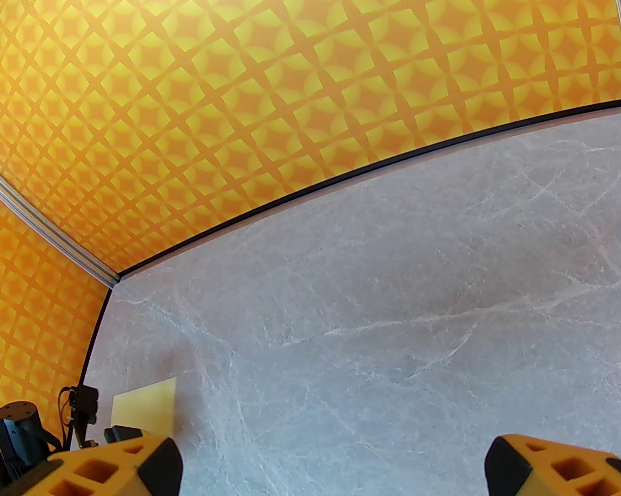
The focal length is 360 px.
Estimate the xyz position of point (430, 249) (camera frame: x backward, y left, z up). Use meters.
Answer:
(-0.381, -0.132, -0.001)

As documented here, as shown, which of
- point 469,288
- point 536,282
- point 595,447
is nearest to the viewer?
point 595,447

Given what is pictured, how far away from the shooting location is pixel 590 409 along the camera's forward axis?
0.20m

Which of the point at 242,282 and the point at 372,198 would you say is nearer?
the point at 372,198

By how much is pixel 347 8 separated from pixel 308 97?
14.3cm

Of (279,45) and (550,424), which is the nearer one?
(550,424)

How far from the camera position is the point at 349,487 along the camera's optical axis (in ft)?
0.88

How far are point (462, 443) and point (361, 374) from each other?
12.3 centimetres

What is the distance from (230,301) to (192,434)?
198 mm

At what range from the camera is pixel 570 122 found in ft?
1.22

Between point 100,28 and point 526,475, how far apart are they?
2.033 feet

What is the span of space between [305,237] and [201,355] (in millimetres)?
223

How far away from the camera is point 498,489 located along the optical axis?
0.230ft

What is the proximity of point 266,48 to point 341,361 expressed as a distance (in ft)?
1.29

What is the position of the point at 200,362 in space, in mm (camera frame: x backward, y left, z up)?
(-469, 155, -158)

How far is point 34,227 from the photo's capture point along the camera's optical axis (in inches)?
26.26

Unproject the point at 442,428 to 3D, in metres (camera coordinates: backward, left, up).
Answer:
(-0.262, -0.111, -0.152)

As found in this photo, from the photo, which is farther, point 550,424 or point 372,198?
point 372,198

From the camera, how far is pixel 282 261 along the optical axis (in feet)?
1.65

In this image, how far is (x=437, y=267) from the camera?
1.192 feet

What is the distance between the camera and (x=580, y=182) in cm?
31.6

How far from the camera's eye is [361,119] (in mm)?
482

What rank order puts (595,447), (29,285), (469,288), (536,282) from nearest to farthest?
(595,447) < (536,282) < (469,288) < (29,285)
